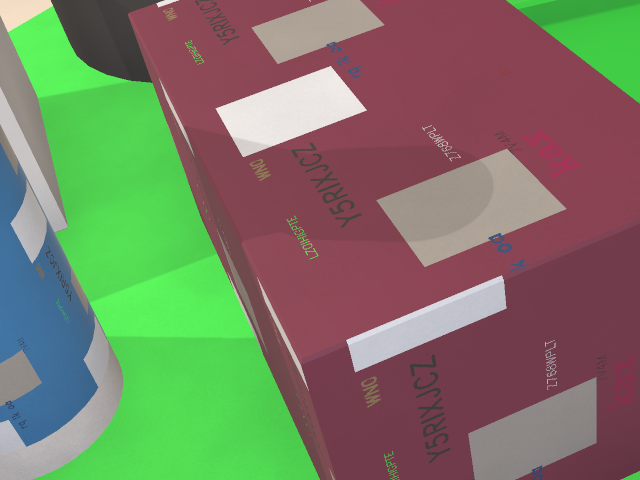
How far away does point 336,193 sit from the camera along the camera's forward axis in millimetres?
227

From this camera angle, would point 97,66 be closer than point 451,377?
No

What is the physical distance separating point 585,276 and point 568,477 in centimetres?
7.2

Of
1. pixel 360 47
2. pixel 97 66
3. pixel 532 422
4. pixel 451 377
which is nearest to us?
pixel 451 377

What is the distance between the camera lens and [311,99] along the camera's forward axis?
260 mm

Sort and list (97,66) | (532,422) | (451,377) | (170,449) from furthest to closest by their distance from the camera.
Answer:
(97,66) > (170,449) > (532,422) > (451,377)

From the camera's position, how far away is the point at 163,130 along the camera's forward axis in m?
0.440

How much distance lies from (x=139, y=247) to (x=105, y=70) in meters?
0.147

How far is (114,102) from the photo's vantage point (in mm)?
467

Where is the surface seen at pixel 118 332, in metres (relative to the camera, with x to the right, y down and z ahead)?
(-0.073, 0.034, 0.344)

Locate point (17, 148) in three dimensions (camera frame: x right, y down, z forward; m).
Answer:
(-0.117, -0.036, 0.368)

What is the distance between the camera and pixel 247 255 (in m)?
0.217

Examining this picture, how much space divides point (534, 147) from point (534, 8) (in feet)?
0.750

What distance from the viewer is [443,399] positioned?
0.212m

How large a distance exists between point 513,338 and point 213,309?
0.158m

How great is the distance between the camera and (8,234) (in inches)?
10.17

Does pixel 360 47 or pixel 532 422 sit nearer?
pixel 532 422

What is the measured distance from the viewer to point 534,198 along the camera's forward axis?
0.695ft

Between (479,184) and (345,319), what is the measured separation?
1.94 inches

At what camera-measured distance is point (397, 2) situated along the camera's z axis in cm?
29.1

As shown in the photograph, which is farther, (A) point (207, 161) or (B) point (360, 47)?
(B) point (360, 47)

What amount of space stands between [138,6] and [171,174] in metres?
0.089

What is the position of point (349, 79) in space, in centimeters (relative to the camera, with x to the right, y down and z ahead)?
(0.8, -4.5, 26.4)
